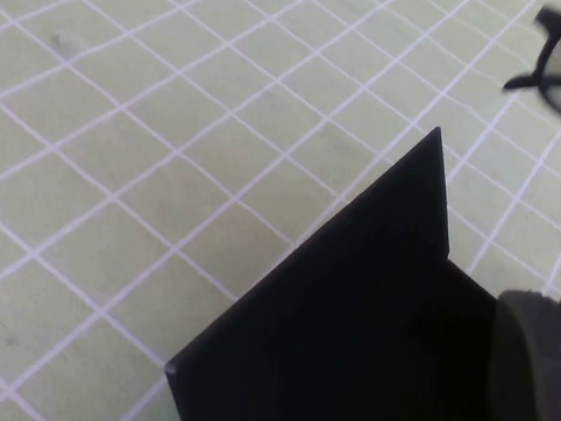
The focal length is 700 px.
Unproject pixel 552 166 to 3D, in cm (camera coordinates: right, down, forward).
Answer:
(18.1, -2.9, 47.0)

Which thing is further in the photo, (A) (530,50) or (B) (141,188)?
(A) (530,50)

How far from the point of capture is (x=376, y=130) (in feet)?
1.426

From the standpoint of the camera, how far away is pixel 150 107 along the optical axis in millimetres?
399

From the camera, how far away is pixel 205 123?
401 mm

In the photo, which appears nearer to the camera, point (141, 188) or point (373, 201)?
point (373, 201)

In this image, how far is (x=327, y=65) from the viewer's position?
1.543ft

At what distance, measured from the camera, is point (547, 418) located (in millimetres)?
81

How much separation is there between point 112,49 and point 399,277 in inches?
8.99

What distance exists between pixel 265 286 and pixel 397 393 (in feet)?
0.322

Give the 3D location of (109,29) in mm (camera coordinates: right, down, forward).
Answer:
(-105, -112, 432)

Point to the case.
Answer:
(346, 348)

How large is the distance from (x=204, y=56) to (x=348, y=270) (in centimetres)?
21.8

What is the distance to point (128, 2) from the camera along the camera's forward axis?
45.4cm

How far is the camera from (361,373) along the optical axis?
0.974ft

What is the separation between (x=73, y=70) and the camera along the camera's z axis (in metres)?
0.401

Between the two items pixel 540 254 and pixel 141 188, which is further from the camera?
pixel 540 254

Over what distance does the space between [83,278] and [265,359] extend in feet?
0.340
